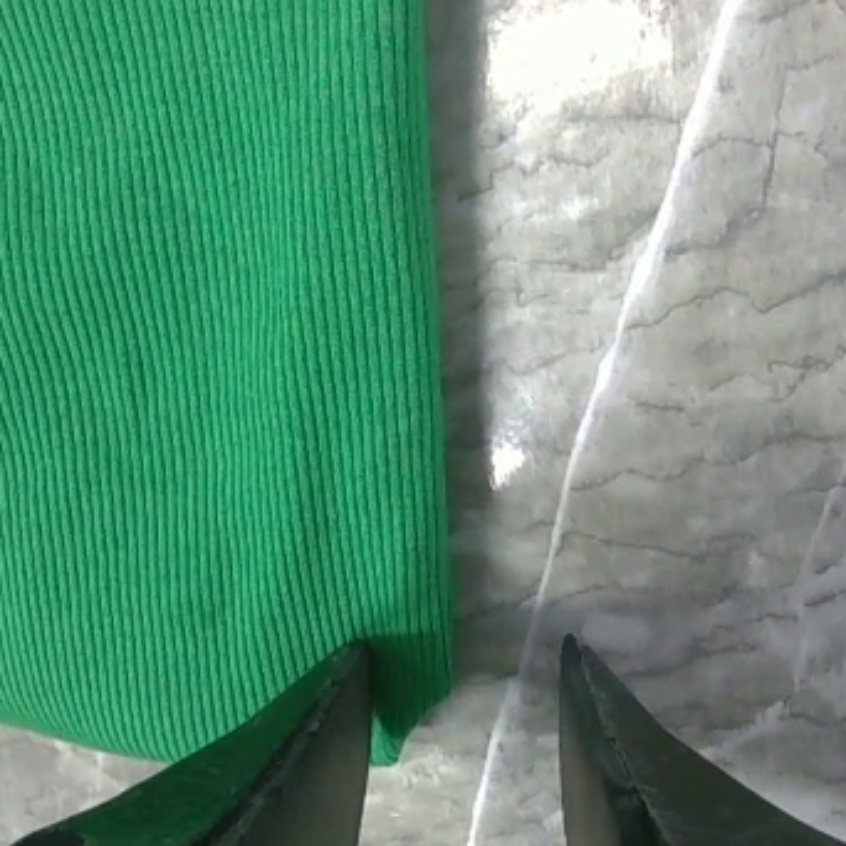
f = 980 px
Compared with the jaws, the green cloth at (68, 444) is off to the left.
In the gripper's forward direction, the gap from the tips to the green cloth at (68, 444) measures 2 centimetres.
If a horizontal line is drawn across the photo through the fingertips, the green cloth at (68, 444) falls above it.
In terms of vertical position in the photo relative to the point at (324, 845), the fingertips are further up.
